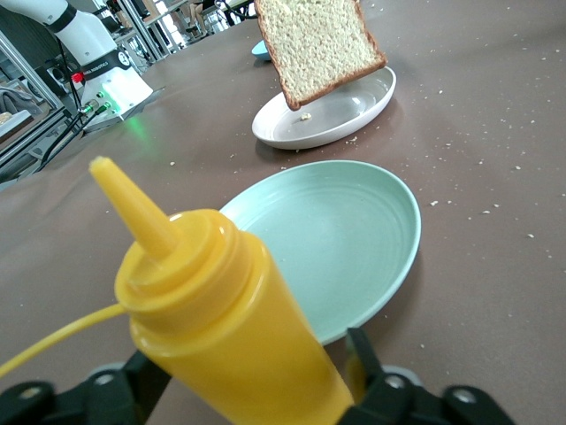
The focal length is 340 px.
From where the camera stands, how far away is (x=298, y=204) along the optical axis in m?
0.335

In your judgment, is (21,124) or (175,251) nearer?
(175,251)

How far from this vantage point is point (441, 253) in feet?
0.791

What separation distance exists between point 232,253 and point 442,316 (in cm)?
17.0

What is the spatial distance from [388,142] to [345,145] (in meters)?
0.051

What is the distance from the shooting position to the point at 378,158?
0.354 metres

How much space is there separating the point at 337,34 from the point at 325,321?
361 millimetres

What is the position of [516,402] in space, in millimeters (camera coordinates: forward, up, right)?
(164, -91, 112)

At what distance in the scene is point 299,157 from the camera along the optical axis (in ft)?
1.374

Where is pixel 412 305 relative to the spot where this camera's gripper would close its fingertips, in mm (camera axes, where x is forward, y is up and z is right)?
(57, 1, 93)

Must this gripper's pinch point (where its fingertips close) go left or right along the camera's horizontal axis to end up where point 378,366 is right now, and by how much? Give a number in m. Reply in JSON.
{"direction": "right", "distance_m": 0.043}

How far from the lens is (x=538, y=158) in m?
0.272

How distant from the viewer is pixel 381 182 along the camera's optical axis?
29.1cm

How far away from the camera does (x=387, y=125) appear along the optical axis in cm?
39.5

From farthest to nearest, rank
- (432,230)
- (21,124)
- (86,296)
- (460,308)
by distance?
1. (21,124)
2. (86,296)
3. (432,230)
4. (460,308)

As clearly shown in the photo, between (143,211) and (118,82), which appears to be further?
(118,82)

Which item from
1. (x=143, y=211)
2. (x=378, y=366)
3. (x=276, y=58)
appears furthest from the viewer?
(x=276, y=58)

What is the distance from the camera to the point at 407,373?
0.384 feet

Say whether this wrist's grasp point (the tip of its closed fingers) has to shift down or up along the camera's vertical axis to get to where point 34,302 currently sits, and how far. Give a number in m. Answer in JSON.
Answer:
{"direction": "down", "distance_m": 0.045}

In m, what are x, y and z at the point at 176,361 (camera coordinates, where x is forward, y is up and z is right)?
(0.089, -0.039, -0.029)

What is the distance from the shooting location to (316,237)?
0.970 ft

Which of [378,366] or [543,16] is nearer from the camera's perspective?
[378,366]

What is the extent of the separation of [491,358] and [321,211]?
17.5 cm

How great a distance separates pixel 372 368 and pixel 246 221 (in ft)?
0.778

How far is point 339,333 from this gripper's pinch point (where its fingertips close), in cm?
5.3

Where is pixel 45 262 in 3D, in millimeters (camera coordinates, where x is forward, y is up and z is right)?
(468, -67, -331)

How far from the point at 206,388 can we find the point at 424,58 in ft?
1.738
